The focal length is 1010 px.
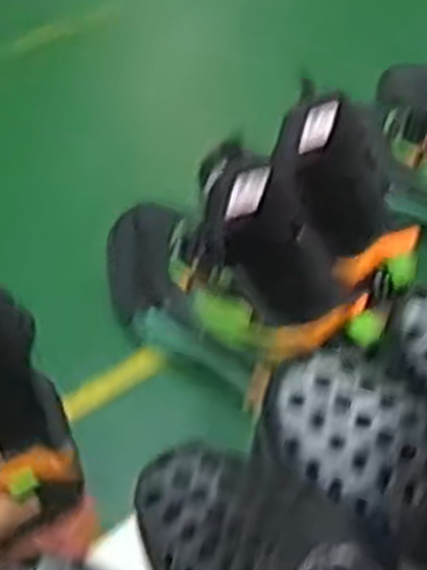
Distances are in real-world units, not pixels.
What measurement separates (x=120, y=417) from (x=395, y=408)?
0.947ft

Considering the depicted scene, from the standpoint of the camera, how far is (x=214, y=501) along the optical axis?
1.419 ft

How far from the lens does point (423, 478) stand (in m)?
0.477

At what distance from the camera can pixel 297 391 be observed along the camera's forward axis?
53.9 centimetres

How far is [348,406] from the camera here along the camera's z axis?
0.522 metres

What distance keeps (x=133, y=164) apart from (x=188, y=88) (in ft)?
0.418

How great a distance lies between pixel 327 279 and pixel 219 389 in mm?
119

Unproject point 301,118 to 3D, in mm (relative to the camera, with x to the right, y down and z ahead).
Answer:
(65, -122, 755)

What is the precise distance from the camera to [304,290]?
74.9cm

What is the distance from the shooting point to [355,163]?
78.8 centimetres

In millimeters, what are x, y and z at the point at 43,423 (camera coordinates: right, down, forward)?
(-105, 86, 623)

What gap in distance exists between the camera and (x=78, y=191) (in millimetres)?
1339

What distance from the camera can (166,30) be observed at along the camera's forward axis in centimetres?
137.6

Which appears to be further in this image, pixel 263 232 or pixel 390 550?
pixel 263 232

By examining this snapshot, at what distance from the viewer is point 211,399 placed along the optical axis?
2.512ft

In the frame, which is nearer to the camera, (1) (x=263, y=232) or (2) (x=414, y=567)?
(2) (x=414, y=567)

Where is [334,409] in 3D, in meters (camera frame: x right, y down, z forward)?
(0.063, 0.065, 0.524)

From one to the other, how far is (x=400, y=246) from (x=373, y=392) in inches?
8.73

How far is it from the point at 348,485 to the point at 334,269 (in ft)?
0.868

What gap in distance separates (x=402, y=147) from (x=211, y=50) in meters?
0.570
